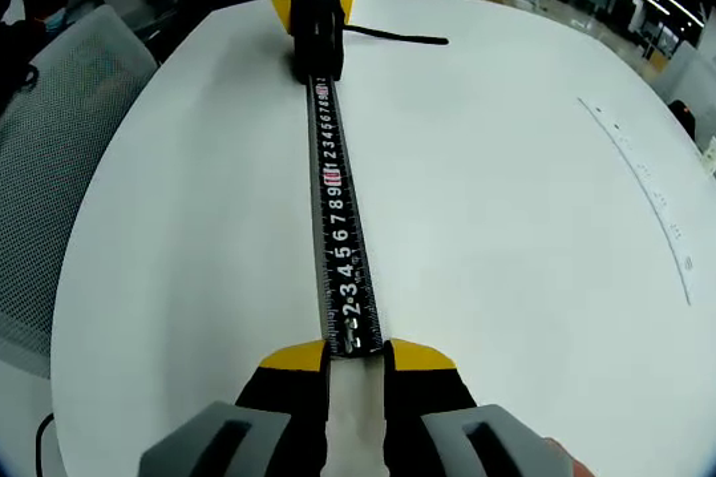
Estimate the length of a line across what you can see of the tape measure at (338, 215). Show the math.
True size ≈ 2.5 cm
Edge pixels: (314, 221), (358, 212)
Size in the image = √((358 - 314)² + (221 - 212)²) = 45 px
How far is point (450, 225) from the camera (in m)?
0.163
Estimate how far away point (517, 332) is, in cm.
12.6
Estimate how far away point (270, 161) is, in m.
0.188
